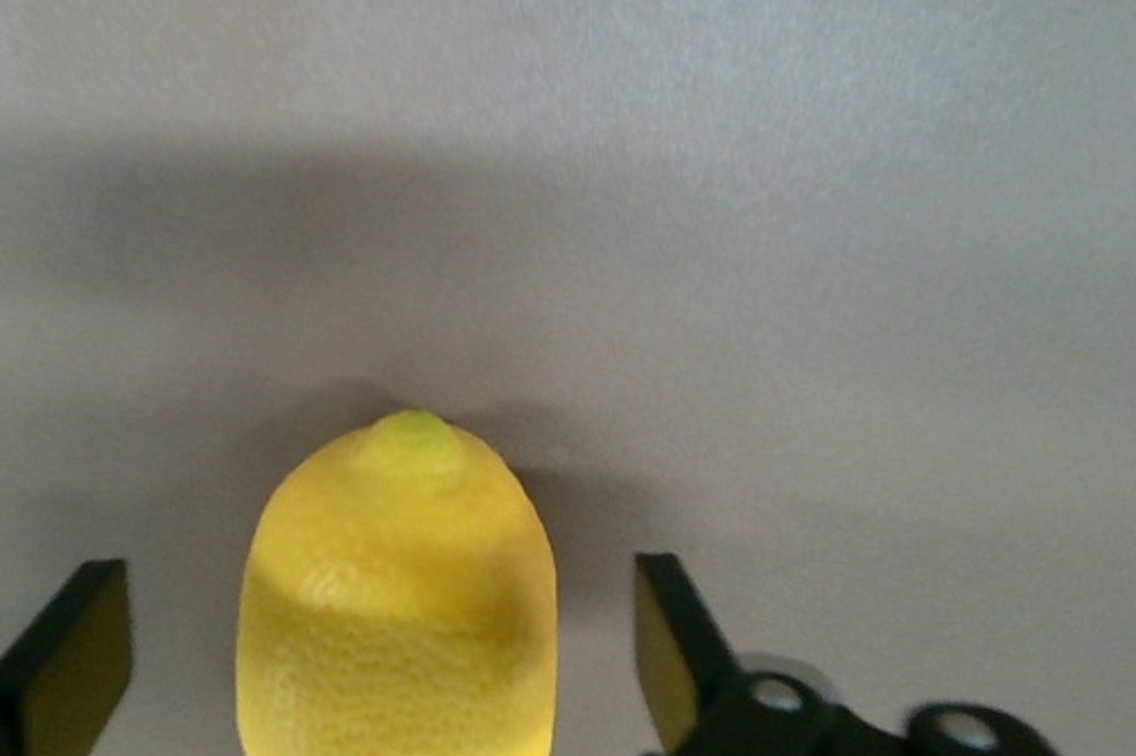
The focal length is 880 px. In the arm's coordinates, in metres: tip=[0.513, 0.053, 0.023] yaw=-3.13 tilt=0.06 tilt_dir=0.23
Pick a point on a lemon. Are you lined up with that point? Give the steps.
Lemon: pixel (396, 614)
Where the gripper would land: (381, 574)
Offset right in the image ≈ 0.005 m
Offset up in the image ≈ 0.004 m
Image right, in the arm's axes = (cos(yaw), sin(yaw)) = (cos(-3.13), sin(-3.13)) = (-1.000, -0.012)
Image up, in the arm's axes = (-sin(yaw), cos(yaw)) = (0.012, -1.000)
Move = offset right × image right + offset up × image up = 0.005 × (-1.000, -0.012) + 0.004 × (0.012, -1.000) = (-0.005, -0.004) m
Target = tip + move = (0.513, 0.053) + (-0.005, -0.004) = (0.508, 0.049) m
Distance to move = √((-0.005)² + (-0.004)²) = 0.006 m
Lined up (within 0.02 m)? 0.006 < 0.02, so yes
